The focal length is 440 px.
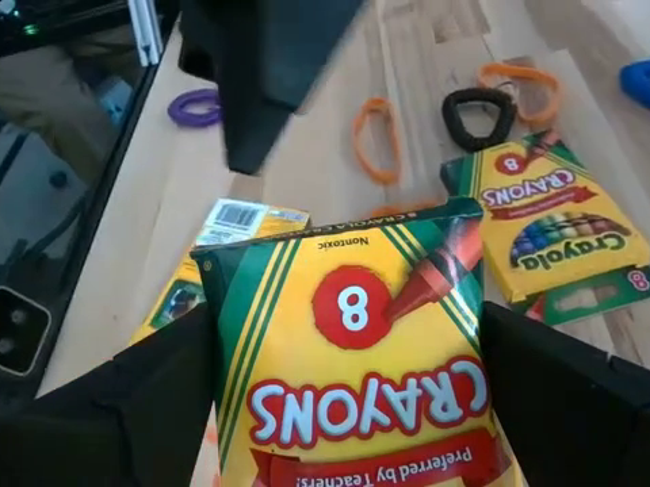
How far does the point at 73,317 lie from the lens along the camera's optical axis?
28.6cm

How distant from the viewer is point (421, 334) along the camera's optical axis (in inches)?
3.72

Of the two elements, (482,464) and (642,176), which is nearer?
(482,464)

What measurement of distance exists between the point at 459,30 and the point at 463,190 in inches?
7.16

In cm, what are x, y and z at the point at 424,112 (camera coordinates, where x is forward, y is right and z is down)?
(31.8, 7.2, -9.5)

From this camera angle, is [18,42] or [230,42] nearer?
[230,42]

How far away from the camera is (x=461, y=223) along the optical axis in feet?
0.337

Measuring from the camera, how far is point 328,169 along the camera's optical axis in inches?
12.12

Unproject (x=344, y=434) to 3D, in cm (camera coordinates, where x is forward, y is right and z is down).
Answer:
(9.1, 0.4, 4.0)

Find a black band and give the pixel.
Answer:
[475, 115]

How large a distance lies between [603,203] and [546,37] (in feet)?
0.562

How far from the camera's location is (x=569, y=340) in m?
0.084

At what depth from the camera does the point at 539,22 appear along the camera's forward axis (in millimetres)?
346

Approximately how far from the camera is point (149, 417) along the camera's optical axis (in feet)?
0.215

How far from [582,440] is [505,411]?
2.1 cm

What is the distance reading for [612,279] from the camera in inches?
8.59

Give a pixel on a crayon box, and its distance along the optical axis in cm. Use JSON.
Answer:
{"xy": [355, 337], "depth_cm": 9.4}

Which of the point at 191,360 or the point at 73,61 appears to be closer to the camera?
the point at 191,360

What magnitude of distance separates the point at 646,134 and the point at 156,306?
12.29 inches
